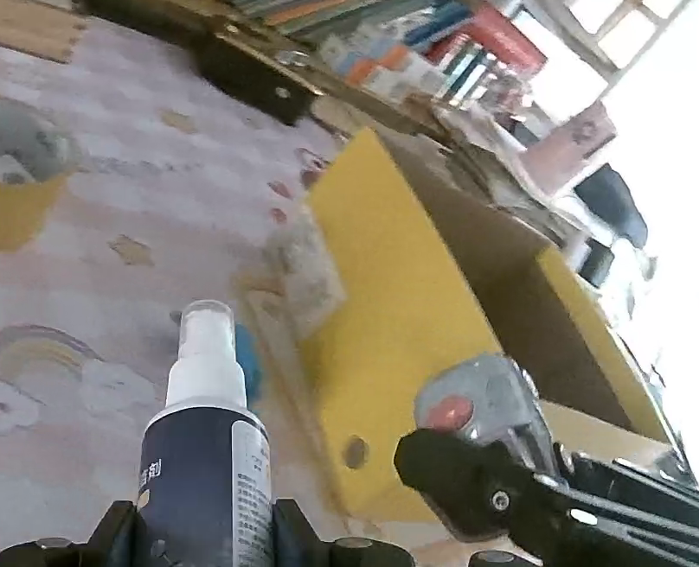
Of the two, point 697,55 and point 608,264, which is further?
point 697,55

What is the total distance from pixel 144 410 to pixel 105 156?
0.210 metres

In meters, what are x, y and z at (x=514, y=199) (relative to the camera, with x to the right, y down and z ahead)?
(0.237, -0.122, 0.899)

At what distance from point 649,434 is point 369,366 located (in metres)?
0.246

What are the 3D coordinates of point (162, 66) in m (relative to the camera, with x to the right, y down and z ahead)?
(-0.175, -0.219, 0.598)

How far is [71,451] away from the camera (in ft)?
0.804

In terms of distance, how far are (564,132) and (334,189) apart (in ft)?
2.154

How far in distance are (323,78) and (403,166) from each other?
428 millimetres

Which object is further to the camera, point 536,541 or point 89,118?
point 89,118

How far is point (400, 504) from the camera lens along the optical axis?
33.5 centimetres

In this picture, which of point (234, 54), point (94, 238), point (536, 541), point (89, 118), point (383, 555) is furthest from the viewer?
point (234, 54)

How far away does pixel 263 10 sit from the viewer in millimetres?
790

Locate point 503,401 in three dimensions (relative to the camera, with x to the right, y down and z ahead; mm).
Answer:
(50, 36, 202)

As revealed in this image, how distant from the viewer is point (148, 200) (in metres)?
0.414

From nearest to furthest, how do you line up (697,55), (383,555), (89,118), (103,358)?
(383,555) < (103,358) < (89,118) < (697,55)

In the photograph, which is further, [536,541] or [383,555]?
[536,541]

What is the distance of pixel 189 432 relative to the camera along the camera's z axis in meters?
0.133

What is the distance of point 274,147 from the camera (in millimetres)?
621

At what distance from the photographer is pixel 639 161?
1.887 metres

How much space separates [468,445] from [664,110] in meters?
1.917

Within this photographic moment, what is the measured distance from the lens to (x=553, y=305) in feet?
1.794

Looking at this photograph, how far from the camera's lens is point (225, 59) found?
0.627m

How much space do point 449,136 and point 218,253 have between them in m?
0.665
